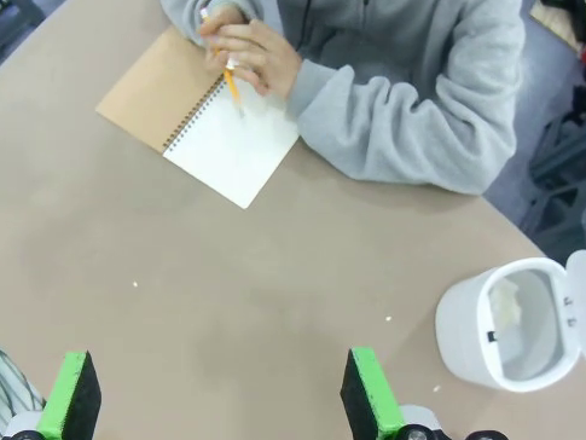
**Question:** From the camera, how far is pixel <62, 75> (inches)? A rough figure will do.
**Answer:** about 24 inches

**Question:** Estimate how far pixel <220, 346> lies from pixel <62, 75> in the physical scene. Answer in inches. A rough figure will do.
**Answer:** about 20 inches

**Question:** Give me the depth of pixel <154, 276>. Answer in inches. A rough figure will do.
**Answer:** about 21 inches

